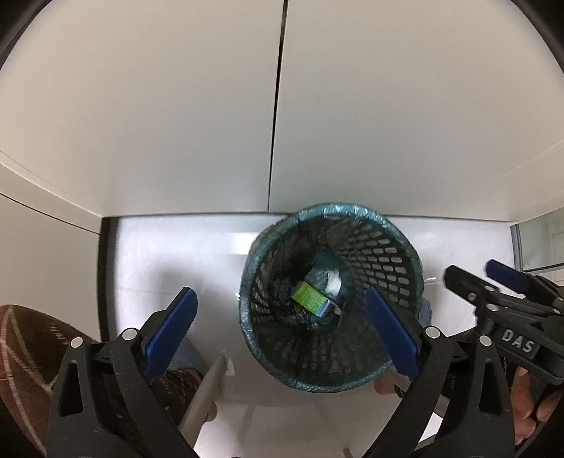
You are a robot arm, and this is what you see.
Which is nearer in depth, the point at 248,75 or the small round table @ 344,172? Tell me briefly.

I can't answer that: there isn't a small round table in the photo.

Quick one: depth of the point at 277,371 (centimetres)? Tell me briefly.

The distance between the lens and the point at 277,371 is 24.5 cm.

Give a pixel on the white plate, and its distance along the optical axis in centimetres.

There isn't a white plate in this view.

